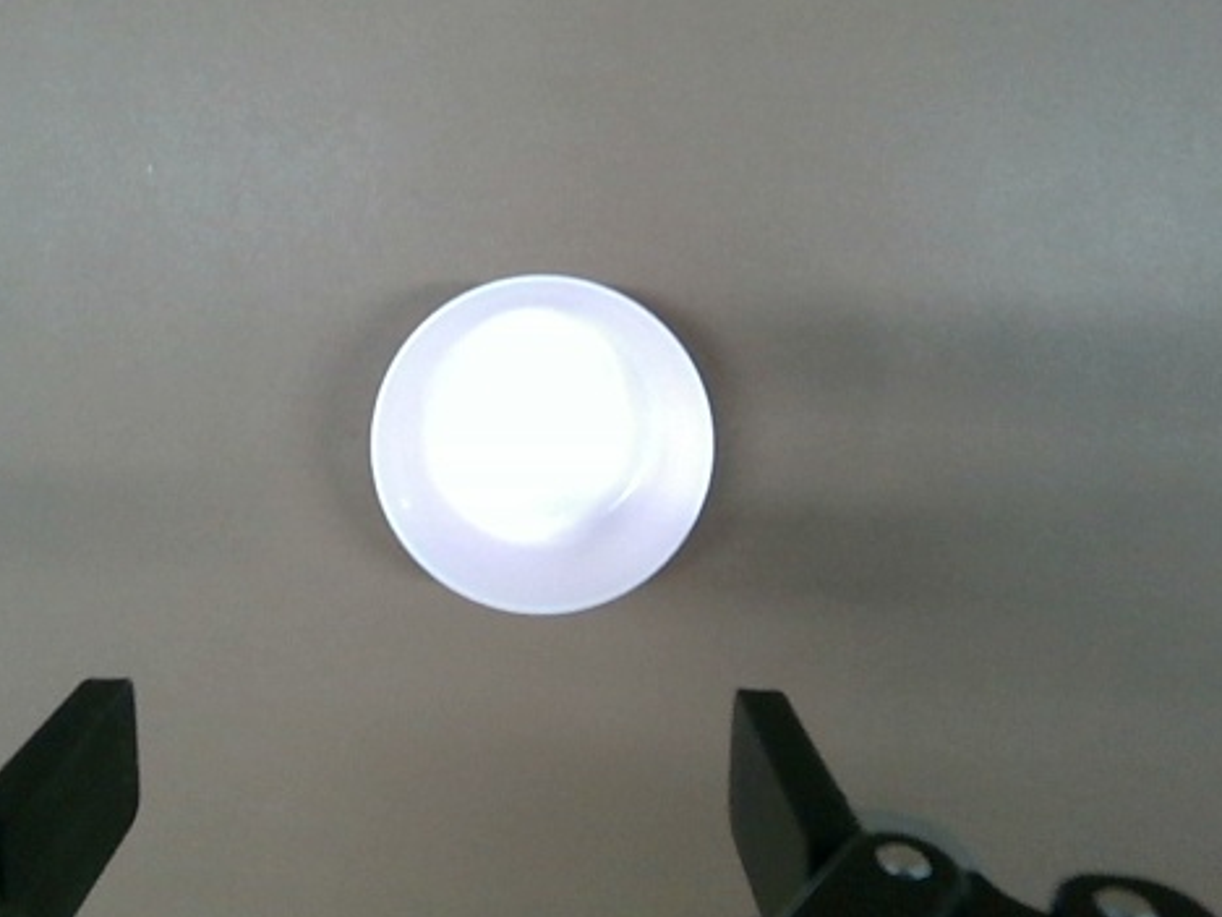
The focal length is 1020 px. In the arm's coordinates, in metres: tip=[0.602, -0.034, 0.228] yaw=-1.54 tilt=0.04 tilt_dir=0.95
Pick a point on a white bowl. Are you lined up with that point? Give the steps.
White bowl: pixel (539, 437)
Going straight down, the gripper lands at: (494, 489)
Offset right in the picture ≈ 0.018 m
Offset up in the picture ≈ 0.019 m
Picture right, in the arm's axes = (cos(yaw), sin(yaw)) = (cos(-1.54), sin(-1.54)) = (0.031, -1.000)
Picture up, in the arm's axes = (-sin(yaw), cos(yaw)) = (1.000, 0.031)
Move = offset right · picture right + offset up · picture up = 0.018 · (0.031, -1.000) + 0.019 · (1.000, 0.031) = (0.020, -0.017) m
Target = tip + move = (0.602, -0.034) + (0.020, -0.017) = (0.622, -0.051) m
Length of the move = √(0.020² + (-0.017)²) = 0.026 m
Lined up (within 0.02 m)? 0.026 ≥ 0.02, so no
